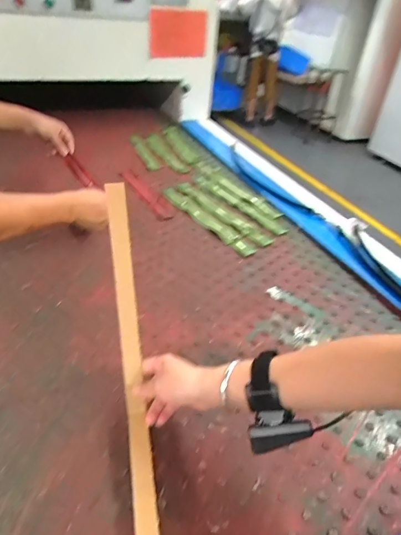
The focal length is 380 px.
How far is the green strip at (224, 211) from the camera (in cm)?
96.4
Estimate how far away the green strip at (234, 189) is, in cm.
108.4
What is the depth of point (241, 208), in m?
1.015
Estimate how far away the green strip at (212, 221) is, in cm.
93.2
